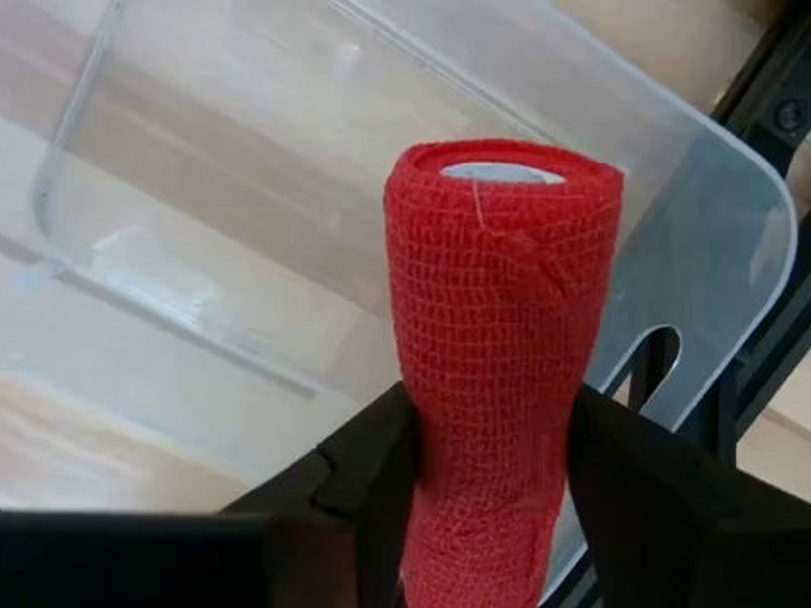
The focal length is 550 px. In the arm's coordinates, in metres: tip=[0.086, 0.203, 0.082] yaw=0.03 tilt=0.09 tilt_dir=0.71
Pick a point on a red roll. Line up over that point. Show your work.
Red roll: at (500, 306)
Where the gripper would land: (492, 403)
Offset right in the image ≈ -0.003 m
Offset up in the image ≈ 0.027 m
Image right, in the arm's axes = (cos(yaw), sin(yaw)) = (cos(0.03), sin(0.03)) = (1.000, 0.030)
Image up, in the arm's axes = (-sin(yaw), cos(yaw)) = (-0.030, 1.000)
Move = offset right * image right + offset up * image up = -0.003 * (1.000, 0.030) + 0.027 * (-0.030, 1.000) = (-0.004, 0.027) m
Target = tip + move = (0.086, 0.203) + (-0.004, 0.027) = (0.082, 0.230) m
Length of the move = sqrt((-0.004)^2 + 0.027^2) = 0.027 m
Lined up to begin with (within 0.02 m)? 0.027 >= 0.02, so no
